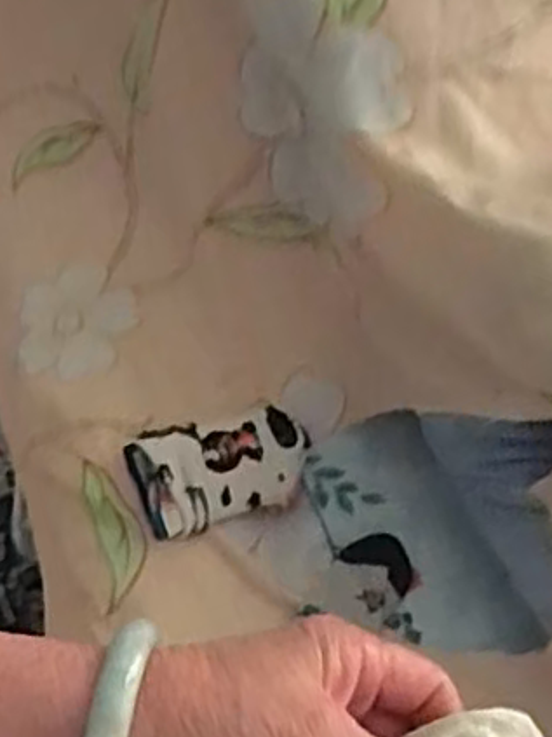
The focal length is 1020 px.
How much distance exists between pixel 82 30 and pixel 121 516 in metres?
0.47

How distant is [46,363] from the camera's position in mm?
878

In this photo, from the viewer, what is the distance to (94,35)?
3.130ft

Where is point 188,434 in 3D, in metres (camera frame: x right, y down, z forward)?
(-0.068, 0.052, 0.790)

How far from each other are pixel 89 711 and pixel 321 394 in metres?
0.56

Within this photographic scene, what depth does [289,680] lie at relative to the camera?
316 millimetres

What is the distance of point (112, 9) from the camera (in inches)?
36.77

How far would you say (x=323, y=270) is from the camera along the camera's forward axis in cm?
81.6

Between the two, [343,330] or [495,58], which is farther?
[343,330]

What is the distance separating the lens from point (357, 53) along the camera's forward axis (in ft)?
2.40

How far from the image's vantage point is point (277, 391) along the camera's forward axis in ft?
2.82

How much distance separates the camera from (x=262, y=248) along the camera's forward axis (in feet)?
2.79

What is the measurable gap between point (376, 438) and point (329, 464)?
4.4 centimetres

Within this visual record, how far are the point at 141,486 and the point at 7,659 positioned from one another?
0.47 meters

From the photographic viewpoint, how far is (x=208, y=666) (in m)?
0.31

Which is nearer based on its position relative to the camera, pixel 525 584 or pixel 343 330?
pixel 525 584

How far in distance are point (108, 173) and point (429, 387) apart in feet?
1.28

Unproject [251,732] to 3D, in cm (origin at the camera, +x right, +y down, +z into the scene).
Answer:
(-0.7, 11.1, 30.2)

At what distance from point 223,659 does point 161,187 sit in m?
0.67

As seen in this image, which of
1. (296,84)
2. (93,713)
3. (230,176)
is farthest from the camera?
(230,176)

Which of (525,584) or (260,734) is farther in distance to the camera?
(525,584)

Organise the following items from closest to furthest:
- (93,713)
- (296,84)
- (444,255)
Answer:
(93,713) → (444,255) → (296,84)

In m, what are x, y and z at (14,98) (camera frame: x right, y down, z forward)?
(-0.252, -0.258, 0.999)
